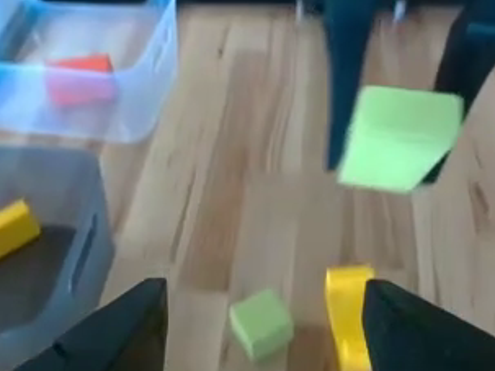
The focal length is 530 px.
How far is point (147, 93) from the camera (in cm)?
46.0
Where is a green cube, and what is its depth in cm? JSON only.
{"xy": [258, 321], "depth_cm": 33.2}
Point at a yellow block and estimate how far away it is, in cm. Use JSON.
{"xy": [348, 316], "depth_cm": 34.8}
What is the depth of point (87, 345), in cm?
7.4
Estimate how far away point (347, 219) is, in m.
0.412
